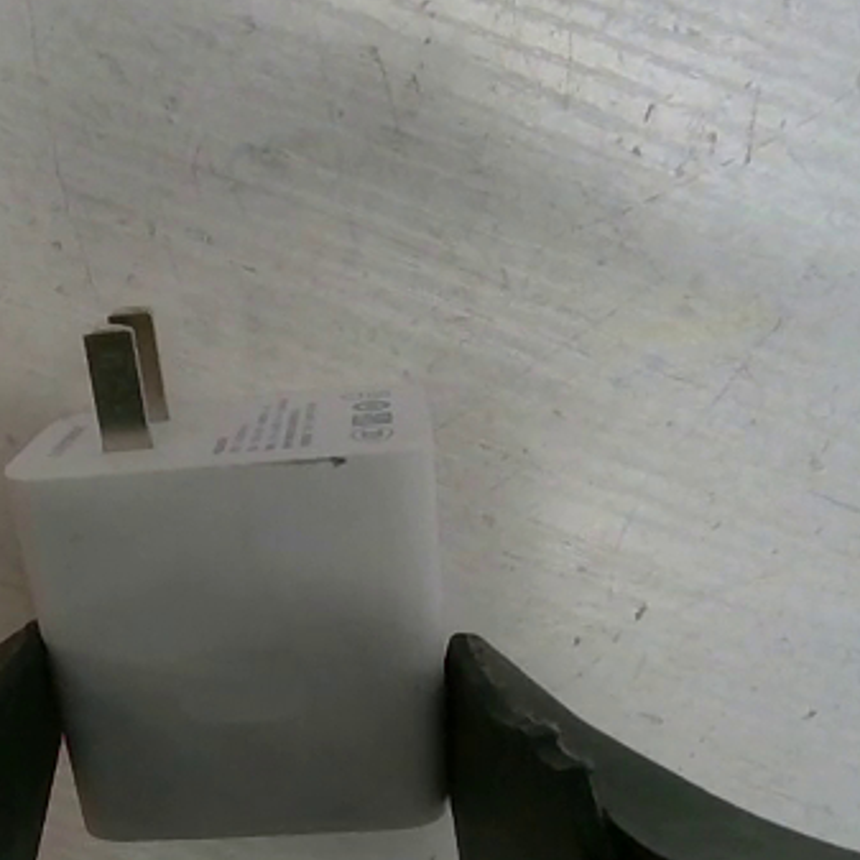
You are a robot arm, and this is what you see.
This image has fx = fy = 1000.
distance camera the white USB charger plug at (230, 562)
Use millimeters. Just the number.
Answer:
124
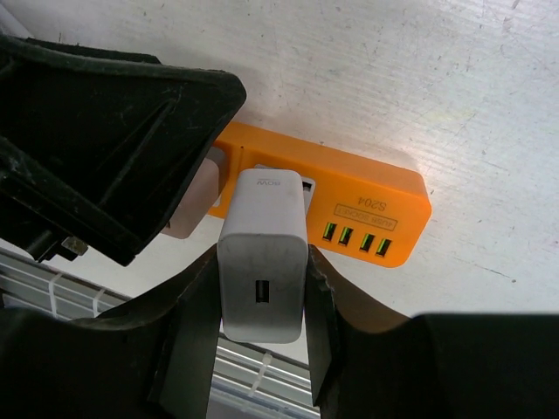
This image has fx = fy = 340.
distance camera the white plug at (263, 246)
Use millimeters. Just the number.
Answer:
118
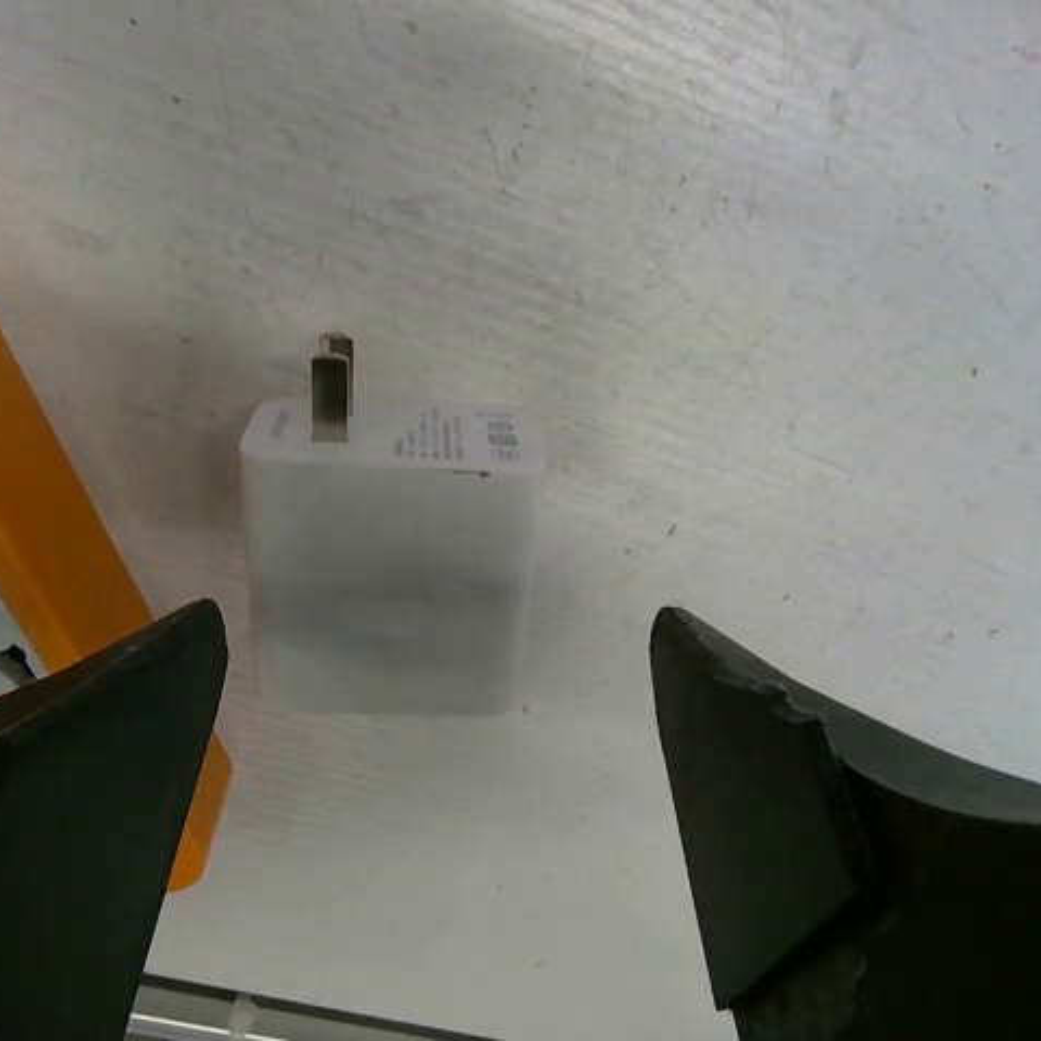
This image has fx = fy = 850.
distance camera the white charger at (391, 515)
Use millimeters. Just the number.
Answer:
149
